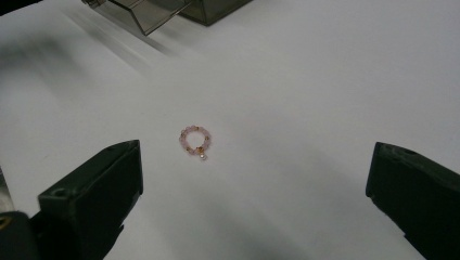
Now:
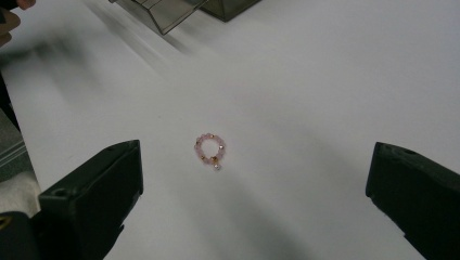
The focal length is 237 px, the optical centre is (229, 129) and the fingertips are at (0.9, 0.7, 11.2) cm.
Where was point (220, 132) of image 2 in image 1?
[205, 124]
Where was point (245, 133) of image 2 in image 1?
[231, 124]
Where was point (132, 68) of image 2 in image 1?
[114, 70]
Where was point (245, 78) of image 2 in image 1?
[229, 75]
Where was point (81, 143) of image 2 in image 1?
[59, 143]
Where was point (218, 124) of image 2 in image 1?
[203, 117]
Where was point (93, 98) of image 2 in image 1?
[73, 98]
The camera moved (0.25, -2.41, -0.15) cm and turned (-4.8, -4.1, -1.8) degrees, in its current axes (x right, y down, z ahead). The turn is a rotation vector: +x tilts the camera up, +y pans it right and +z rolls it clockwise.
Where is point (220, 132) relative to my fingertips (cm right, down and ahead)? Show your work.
In image 1: (205, 124)
Lens distortion: small
Without the rotation = (205, 124) rotated by (4.8, 4.1, 1.8) degrees = (222, 104)
Disparity in y = 104 - 132 = -28 px
Pixels from centre = 104 - 129 = -25 px
Depth = (focal length * move down - pixels from centre * move ahead) / disparity = (237 * (-2.41) - (-25) * (-0.15)) / (-28) = (-571.17 - 3.75) / (-28) = -574.92 / (-28) = 20.5 cm
Right of the camera = (x - centre x) * depth / focal length = (220 - 229) * 20.5 / 237 = -0.8 cm
Down from the camera = (y - centre y) * depth / focal length = (132 - 129) * 20.5 / 237 = 0.3 cm
Offset = (right, down, depth) - fingertips = (-0.8, 0.3, 20.5) - (0.9, 0.7, 11.2) = (-1.7, -0.4, 9.3) cm
If I closed now, would that point be between the fingertips? no
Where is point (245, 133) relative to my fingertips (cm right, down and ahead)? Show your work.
In image 1: (231, 124)
Lens distortion: small
Without the rotation = (231, 124) rotated by (4.8, 4.1, 1.8) degrees = (249, 104)
Disparity in y = 104 - 133 = -29 px
Pixels from centre = 104 - 129 = -25 px
Depth = (focal length * move down - pixels from centre * move ahead) / disparity = (237 * (-2.41) - (-25) * (-0.15)) / (-29) = (-571.17 - 3.75) / (-29) = -574.92 / (-29) = 19.8 cm
Right of the camera = (x - centre x) * depth / focal length = (245 - 229) * 19.8 / 237 = 1.3 cm
Down from the camera = (y - centre y) * depth / focal length = (133 - 129) * 19.8 / 237 = 0.3 cm
Offset = (right, down, depth) - fingertips = (1.3, 0.3, 19.8) - (0.9, 0.7, 11.2) = (0.4, -0.4, 8.6) cm
If I closed now, would that point be between the fingertips? no
